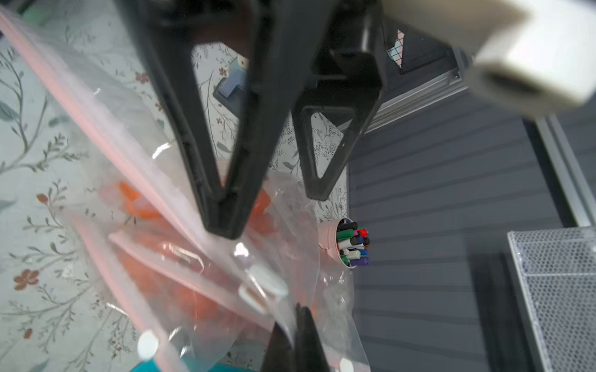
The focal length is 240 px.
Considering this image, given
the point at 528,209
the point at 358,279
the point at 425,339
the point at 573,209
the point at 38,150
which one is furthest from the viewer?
the point at 358,279

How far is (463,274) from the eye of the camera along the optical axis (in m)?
0.512

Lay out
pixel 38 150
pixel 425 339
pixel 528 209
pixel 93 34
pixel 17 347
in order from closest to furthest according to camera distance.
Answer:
pixel 17 347
pixel 38 150
pixel 93 34
pixel 528 209
pixel 425 339

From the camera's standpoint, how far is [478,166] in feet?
1.829

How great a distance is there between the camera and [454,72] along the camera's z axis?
630 mm

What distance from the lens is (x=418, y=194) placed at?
63.5 centimetres

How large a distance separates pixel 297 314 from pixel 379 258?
2.066ft

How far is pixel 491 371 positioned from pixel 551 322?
0.174 meters

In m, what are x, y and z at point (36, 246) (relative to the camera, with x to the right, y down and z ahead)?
(-0.273, 0.059, 0.246)

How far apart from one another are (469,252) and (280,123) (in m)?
0.607

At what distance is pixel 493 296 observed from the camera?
0.468 metres

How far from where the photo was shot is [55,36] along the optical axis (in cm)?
29.7

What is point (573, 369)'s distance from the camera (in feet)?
1.027

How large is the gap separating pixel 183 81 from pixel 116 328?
0.330 metres

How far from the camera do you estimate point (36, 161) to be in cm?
26.0

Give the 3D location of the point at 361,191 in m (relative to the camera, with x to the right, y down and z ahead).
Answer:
(0.204, 0.016, 0.768)

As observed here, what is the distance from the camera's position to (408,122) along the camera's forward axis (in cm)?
72.2

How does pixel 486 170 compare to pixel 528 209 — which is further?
pixel 486 170

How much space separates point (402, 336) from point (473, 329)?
14.8cm

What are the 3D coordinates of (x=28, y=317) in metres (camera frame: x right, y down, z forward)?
(-0.266, 0.122, 0.232)

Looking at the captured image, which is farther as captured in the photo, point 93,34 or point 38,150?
point 93,34

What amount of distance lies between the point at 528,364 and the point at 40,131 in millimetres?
781

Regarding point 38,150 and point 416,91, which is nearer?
point 38,150
